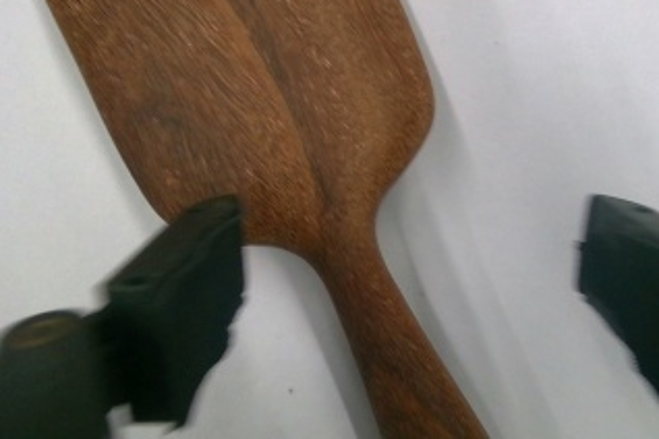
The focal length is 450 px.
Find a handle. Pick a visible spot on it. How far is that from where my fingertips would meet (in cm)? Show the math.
Where the fingertips would meet: at (407, 225), depth: about 11.2 cm
Handle: at (417, 400), depth: about 11.4 cm
Forward = object depth - fingertip depth = 11.4 - 11.2 = 0.2 cm
Right of the fingertips: about 0.3 cm
Down from the fingertips: about 4.5 cm
Distance = sqrt(forward^2 + right^2 + down^2) = sqrt(0.2^2 + 0.3^2 + 4.5^2) = 4.5 cm
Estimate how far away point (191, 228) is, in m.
0.079
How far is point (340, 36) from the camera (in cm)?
10.0
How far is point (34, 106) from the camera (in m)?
0.147
